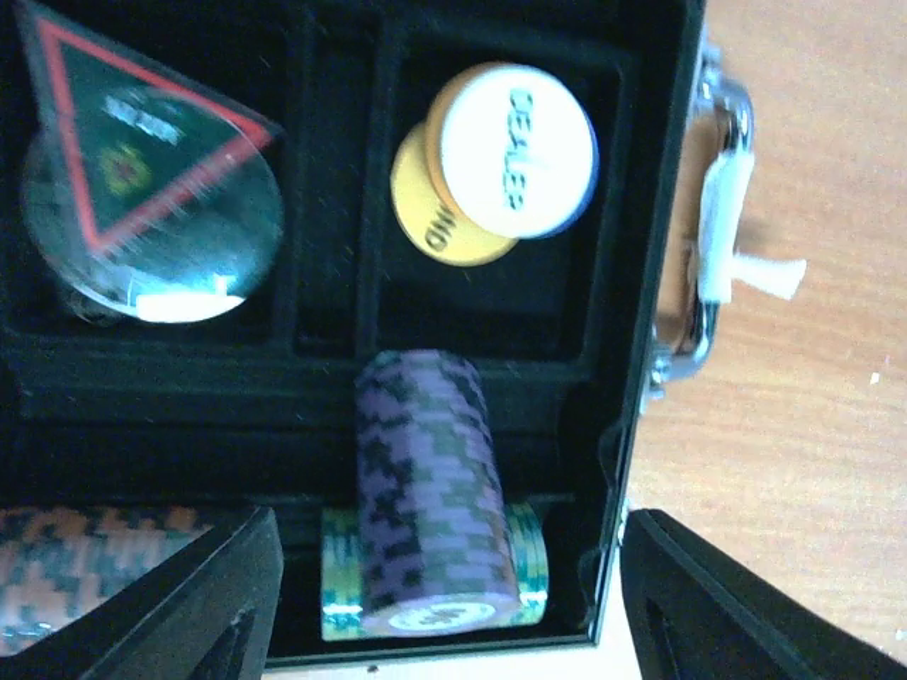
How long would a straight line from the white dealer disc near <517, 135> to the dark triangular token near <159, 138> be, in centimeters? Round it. 10 centimeters
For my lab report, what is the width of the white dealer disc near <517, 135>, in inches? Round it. 2 inches
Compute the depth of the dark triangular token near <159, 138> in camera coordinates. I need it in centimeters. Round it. 15 centimeters
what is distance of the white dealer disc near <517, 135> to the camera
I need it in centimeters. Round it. 16 centimeters
